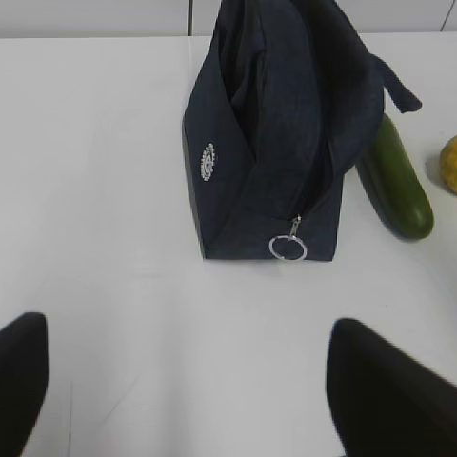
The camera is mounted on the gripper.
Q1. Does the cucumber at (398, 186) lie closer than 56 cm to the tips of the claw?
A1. Yes.

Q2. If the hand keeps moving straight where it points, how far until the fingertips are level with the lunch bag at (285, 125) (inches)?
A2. 6.4 in from the fingertips.

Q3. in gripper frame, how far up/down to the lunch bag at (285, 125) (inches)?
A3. It's 1.1 in up in the gripper's frame.

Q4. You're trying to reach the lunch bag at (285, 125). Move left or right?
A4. right

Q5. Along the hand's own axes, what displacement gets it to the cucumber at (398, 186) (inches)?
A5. You'd move 6.4 in right, 1.3 in down and 9.6 in forward.

